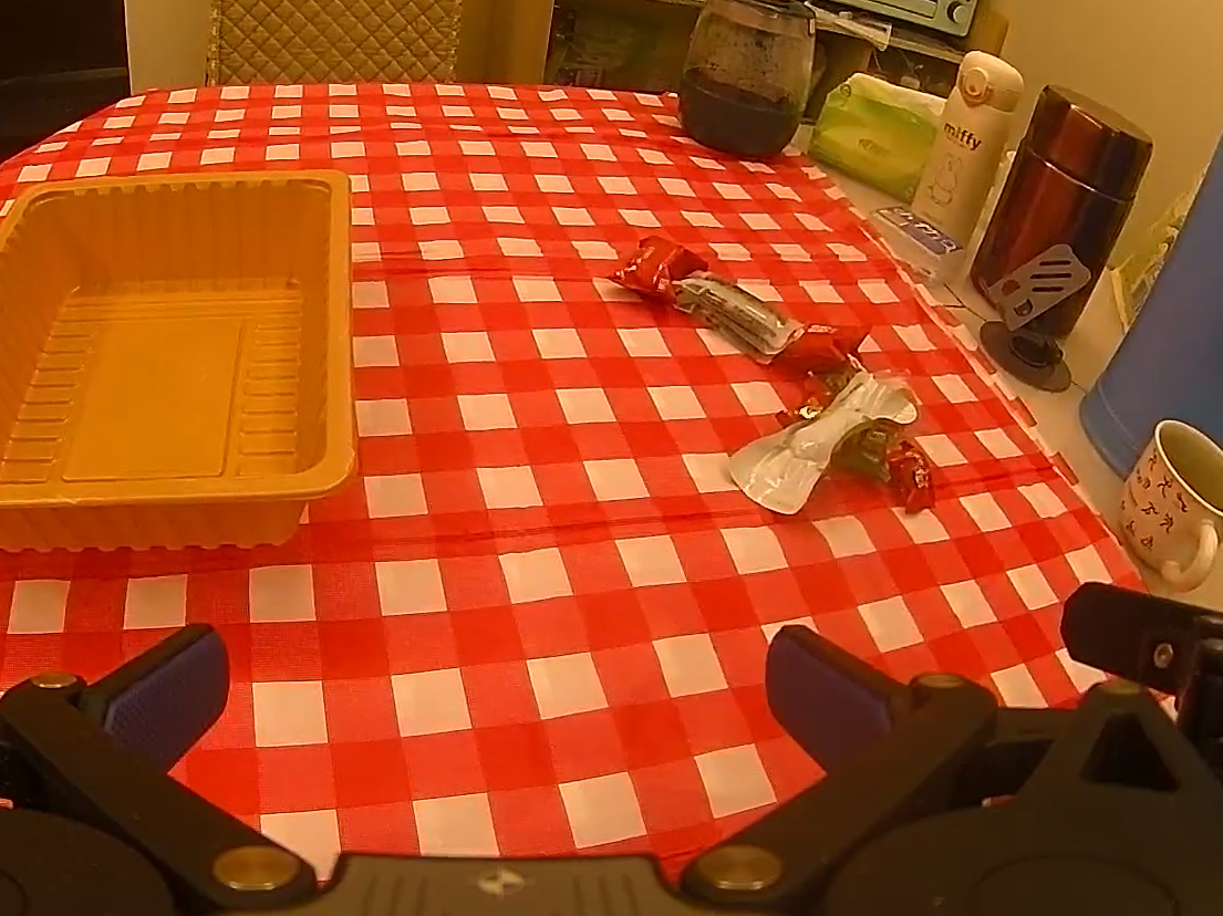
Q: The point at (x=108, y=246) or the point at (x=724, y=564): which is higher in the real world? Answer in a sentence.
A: It's the point at (x=108, y=246).
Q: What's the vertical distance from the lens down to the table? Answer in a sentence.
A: The camera is at 11.4 inches.
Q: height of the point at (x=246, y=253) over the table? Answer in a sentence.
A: It's 0.7 inches up.
